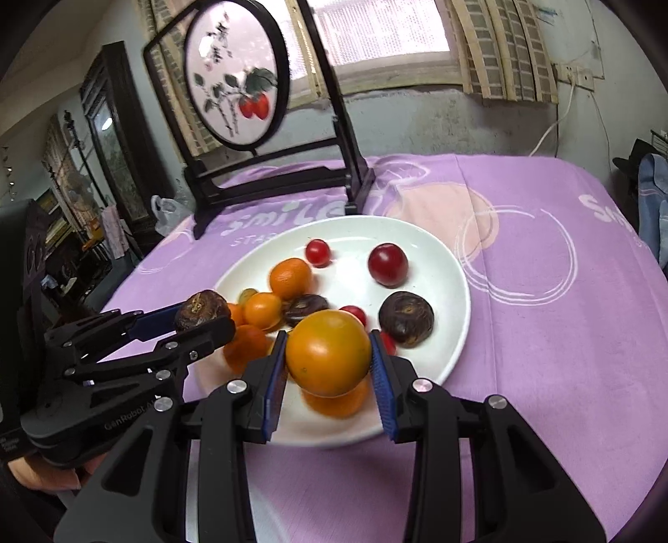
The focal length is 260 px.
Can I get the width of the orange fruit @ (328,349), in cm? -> 3.6 centimetres
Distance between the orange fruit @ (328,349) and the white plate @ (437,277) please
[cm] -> Roughly 15.6 centimetres in a straight line.
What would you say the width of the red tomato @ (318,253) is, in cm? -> The red tomato @ (318,253): about 2.8 centimetres.
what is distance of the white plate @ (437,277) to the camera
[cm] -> Maybe 21.7 centimetres.
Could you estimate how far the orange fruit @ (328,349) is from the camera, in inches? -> Approximately 3.8 inches.
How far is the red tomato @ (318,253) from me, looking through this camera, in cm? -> 27.9 centimetres from the camera.
